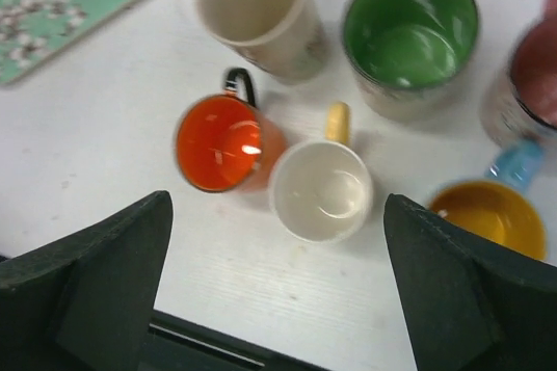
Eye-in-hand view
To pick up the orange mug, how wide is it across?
9.1 cm
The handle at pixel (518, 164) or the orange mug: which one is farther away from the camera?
the orange mug
